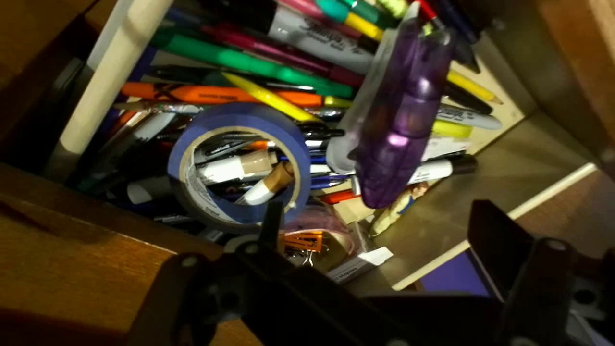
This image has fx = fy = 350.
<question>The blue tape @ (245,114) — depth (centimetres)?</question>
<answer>roughly 20.7 cm</answer>
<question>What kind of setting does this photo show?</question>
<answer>It shows the inside of a cluttered, open wooden drawer.</answer>
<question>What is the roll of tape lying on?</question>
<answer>The roll of tape is lying on a jumble of pens and markers.</answer>
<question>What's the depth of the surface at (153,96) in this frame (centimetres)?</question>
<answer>roughly 22.7 cm</answer>
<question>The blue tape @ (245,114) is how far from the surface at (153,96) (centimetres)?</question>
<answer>roughly 6.8 cm</answer>
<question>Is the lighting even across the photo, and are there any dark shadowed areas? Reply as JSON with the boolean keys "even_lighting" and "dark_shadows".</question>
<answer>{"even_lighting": false, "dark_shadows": true}</answer>
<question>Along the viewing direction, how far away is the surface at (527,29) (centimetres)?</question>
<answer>roughly 16.0 cm</answer>
